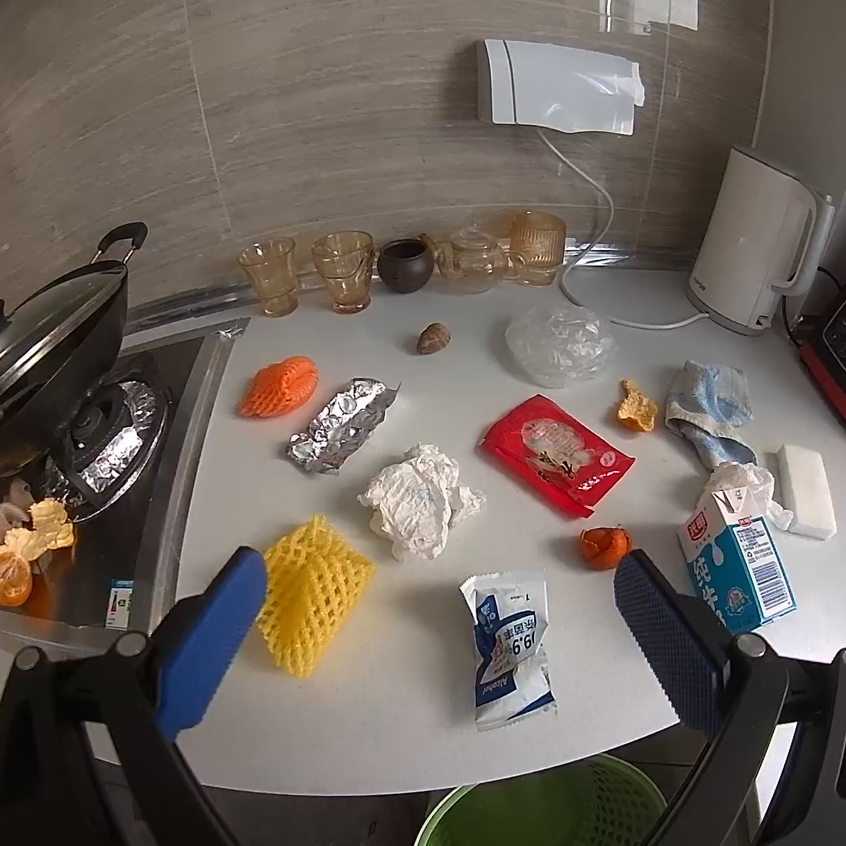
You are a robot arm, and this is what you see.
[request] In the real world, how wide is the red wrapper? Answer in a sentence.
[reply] The real-world width of the red wrapper is close to 11.3 cm.
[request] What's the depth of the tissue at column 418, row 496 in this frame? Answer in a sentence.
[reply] The camera is separated from the tissue at column 418, row 496 by 31.2 cm.
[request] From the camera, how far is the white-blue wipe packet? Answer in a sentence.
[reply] The white-blue wipe packet is at a depth of 25.4 cm.
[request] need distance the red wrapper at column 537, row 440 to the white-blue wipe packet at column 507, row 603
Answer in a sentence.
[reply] The distance separating the red wrapper at column 537, row 440 and the white-blue wipe packet at column 507, row 603 is roughly 15.9 cm.
